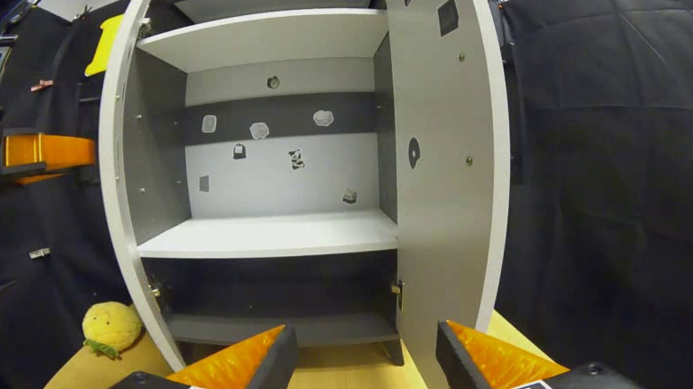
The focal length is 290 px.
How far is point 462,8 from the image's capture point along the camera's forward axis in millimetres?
177

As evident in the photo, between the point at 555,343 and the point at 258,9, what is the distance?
153.1 cm

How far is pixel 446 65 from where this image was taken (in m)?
0.231

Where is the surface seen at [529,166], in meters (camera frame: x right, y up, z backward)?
(0.660, 0.121, -0.881)

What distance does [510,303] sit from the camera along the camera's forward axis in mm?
925

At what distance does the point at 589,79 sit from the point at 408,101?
75.6 centimetres

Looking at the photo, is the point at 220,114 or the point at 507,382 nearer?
the point at 507,382

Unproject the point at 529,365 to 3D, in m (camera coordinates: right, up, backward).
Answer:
(0.070, -0.075, -0.075)

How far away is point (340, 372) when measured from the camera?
0.487m

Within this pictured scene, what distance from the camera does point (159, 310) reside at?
0.434 m

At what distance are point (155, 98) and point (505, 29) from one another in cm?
128.0

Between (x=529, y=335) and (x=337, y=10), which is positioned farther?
(x=529, y=335)

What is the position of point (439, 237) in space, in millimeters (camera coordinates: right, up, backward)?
(97, -51, -282)

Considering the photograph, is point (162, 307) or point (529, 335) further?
point (529, 335)

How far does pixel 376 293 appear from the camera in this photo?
643 mm

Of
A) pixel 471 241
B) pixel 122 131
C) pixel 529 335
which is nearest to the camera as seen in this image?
pixel 471 241

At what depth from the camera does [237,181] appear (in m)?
0.675

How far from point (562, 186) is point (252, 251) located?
0.923m

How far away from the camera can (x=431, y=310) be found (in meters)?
0.306

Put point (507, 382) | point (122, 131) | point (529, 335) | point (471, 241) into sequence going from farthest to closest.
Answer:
point (529, 335)
point (122, 131)
point (471, 241)
point (507, 382)

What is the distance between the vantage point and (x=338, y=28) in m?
0.476

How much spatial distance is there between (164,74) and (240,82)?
20.1 centimetres

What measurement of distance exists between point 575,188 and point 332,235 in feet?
2.561
